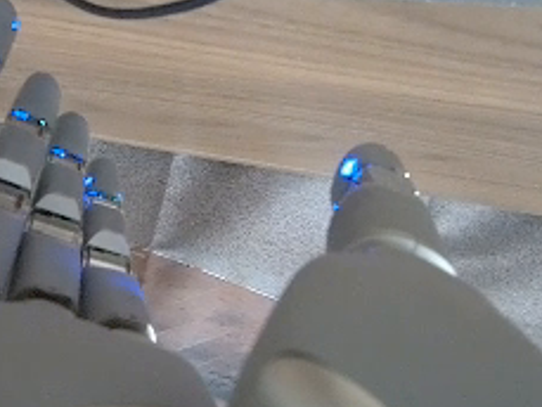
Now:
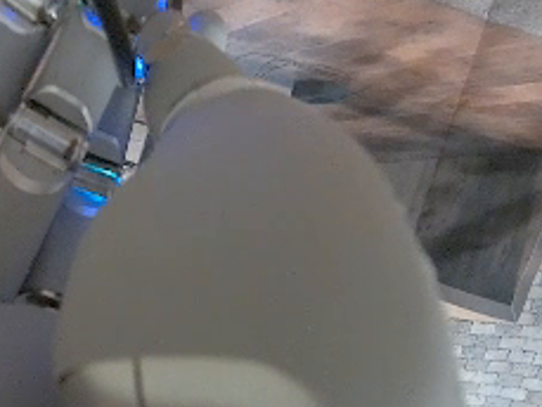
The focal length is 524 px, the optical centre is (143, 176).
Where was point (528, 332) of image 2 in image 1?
out of view
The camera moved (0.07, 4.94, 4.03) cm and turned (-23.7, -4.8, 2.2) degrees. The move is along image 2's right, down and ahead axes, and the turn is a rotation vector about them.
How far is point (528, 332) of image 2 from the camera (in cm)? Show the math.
Match in image 1: out of view, so can't triangulate
Depth ~ 39.6 cm
